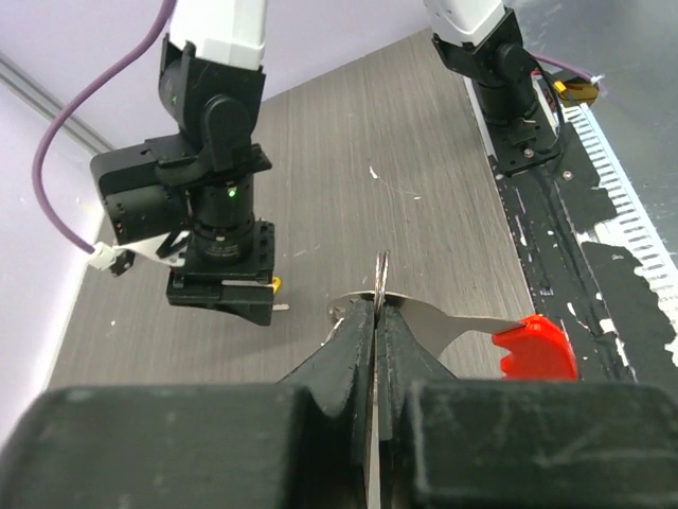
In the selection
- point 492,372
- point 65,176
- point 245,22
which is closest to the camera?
point 245,22

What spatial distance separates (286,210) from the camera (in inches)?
26.66

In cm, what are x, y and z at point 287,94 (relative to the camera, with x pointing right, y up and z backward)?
(-9.1, 29.0, -84.4)

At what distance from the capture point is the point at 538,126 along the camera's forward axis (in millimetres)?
525

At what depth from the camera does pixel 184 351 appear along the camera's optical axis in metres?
0.62

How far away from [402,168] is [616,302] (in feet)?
1.04

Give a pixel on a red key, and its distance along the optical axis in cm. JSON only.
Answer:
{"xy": [533, 348], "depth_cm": 15.5}

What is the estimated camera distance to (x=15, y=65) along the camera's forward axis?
0.85 m

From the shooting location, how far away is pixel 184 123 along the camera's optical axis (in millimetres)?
346

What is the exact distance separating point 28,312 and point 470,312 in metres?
0.70

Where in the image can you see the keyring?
(381, 274)

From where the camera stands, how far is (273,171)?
743mm

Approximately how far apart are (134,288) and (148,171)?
1.457ft

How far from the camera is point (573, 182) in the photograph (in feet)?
1.56

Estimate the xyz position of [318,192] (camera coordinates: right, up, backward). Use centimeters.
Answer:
(-2.8, 8.9, -66.5)

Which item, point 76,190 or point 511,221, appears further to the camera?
point 76,190

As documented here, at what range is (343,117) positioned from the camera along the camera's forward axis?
0.73 m

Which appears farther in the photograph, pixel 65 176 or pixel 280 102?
pixel 65 176

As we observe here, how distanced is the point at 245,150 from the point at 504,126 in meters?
0.34
